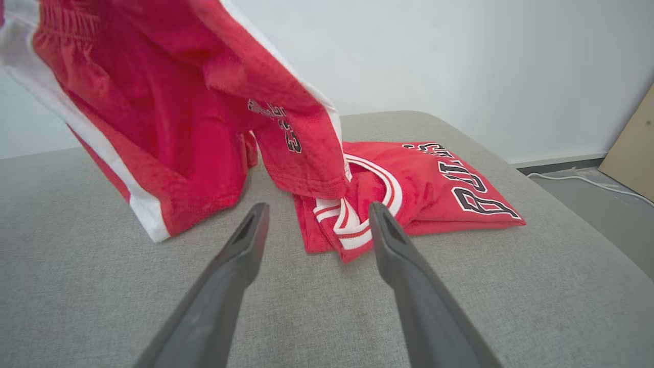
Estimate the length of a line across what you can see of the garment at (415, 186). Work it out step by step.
Actual size ≈ 20.2 cm
Edge pixels: (297, 212), (480, 173)
Size in the image = √((480 - 297)² + (212 - 173)²) = 187 px
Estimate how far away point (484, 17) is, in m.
0.566
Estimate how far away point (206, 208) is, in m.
0.235
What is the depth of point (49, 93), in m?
0.145
